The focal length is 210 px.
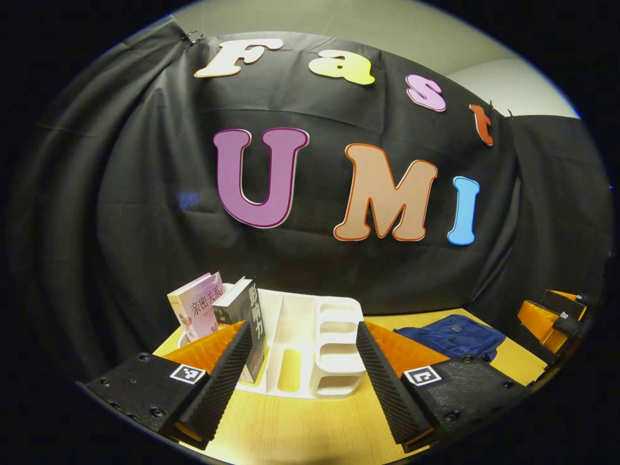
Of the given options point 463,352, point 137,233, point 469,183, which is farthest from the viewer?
point 469,183

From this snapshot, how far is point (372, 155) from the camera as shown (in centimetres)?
50.9

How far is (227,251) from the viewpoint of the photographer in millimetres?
560

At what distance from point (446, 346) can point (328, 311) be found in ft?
1.14

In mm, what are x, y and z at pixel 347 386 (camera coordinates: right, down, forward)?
(75, 341, 293)

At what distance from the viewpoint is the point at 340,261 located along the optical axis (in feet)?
1.97

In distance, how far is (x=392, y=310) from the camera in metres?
0.67

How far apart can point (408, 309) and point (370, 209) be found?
1.577 feet

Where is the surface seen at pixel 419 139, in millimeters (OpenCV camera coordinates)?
(334, -326, 510)

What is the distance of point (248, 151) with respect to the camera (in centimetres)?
48.4

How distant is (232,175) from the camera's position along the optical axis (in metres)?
0.50

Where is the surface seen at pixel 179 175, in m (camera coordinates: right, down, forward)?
(-0.352, -0.177, 0.463)

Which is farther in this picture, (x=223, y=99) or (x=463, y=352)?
(x=223, y=99)

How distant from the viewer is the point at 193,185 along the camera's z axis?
0.48 meters

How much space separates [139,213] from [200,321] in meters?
0.38

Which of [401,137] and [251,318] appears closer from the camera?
[251,318]

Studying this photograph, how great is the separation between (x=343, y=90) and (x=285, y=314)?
0.71 m

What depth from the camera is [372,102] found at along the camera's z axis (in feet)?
1.58

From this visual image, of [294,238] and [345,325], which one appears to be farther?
[294,238]

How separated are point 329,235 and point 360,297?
26.8 cm

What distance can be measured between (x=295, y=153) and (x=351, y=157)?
5.82 inches

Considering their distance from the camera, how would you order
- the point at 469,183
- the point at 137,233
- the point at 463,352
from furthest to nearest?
1. the point at 469,183
2. the point at 137,233
3. the point at 463,352

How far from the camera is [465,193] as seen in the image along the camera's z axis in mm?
585
